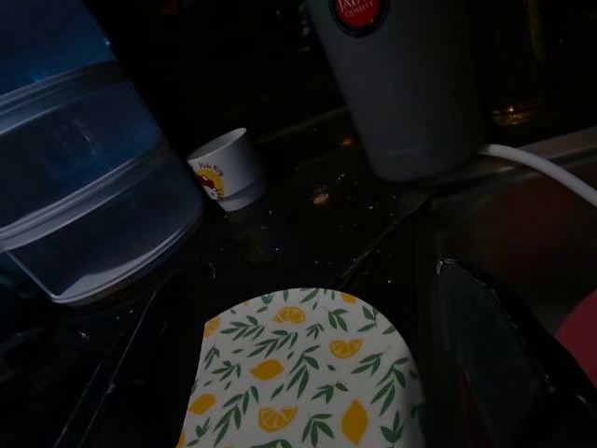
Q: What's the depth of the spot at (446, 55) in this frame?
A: It's about 299 mm away.
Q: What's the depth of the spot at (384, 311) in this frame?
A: It's about 236 mm away.
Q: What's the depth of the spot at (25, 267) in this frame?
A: It's about 443 mm away.
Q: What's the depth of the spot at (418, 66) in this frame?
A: It's about 300 mm away.
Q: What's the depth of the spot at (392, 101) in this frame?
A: It's about 319 mm away.
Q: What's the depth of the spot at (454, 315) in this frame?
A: It's about 96 mm away.
